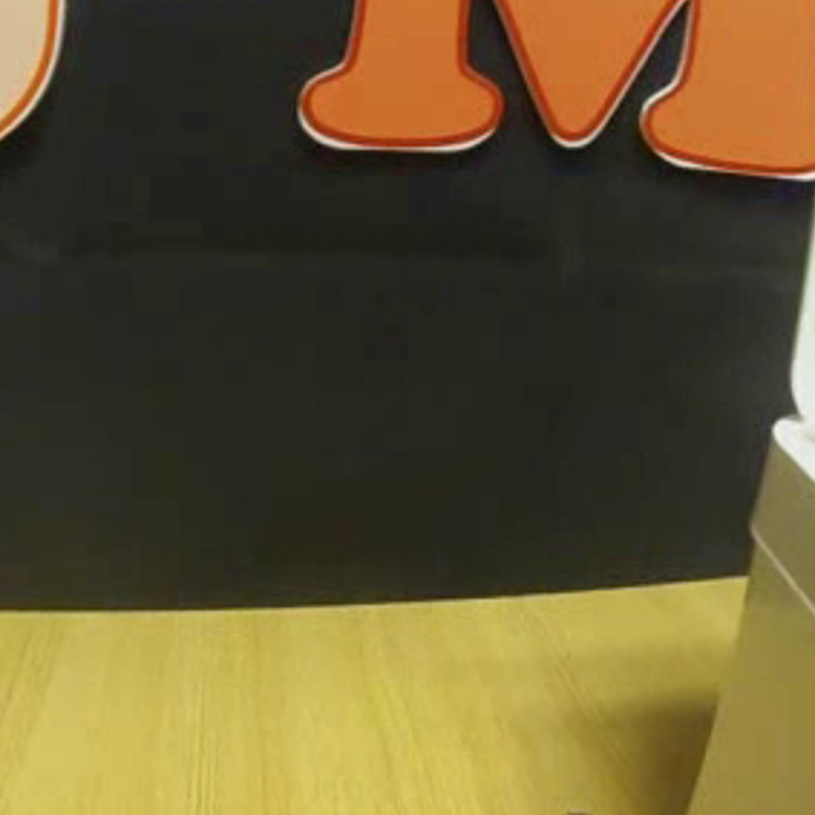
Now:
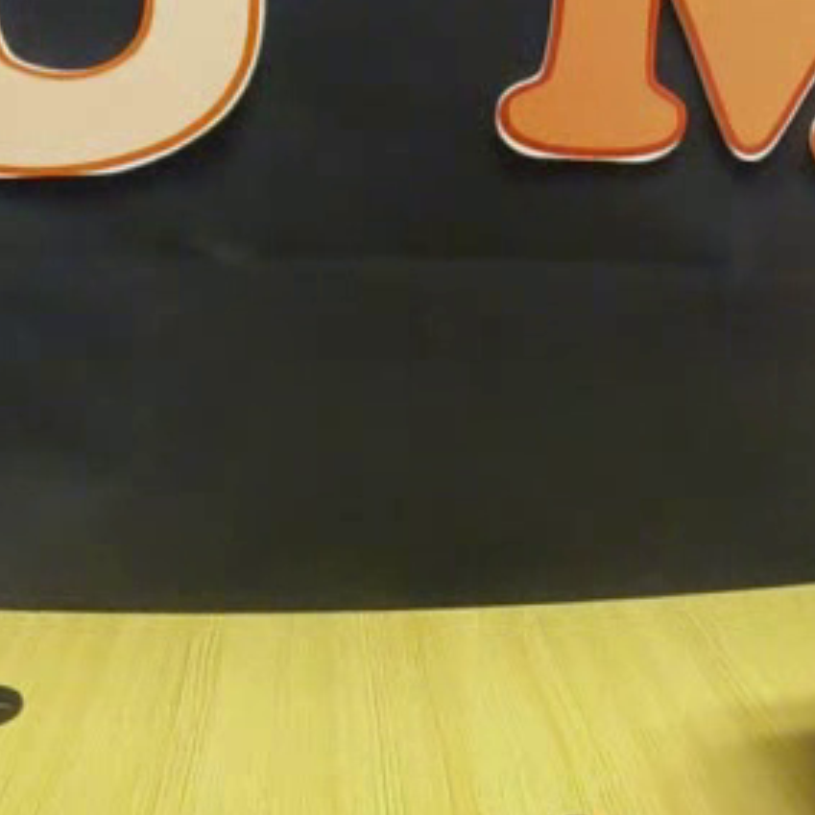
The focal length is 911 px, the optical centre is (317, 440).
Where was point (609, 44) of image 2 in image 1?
[417, 31]
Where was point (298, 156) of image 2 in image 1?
[105, 155]
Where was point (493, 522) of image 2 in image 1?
[321, 519]
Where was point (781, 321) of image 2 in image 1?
[615, 312]
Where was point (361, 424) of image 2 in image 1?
[178, 422]
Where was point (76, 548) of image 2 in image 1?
out of view
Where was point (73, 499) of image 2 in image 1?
out of view
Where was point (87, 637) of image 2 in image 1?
out of view
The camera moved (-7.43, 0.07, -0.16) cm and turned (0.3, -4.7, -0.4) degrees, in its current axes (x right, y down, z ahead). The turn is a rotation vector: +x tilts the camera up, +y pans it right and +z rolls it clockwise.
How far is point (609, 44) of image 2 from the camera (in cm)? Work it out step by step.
In image 1: (417, 31)
Lens distortion: too large to triangulate
Depth ~ 48.4 cm
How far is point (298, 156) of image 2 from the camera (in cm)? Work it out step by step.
In image 1: (105, 155)
Lens distortion: too large to triangulate
Depth ~ 52.3 cm
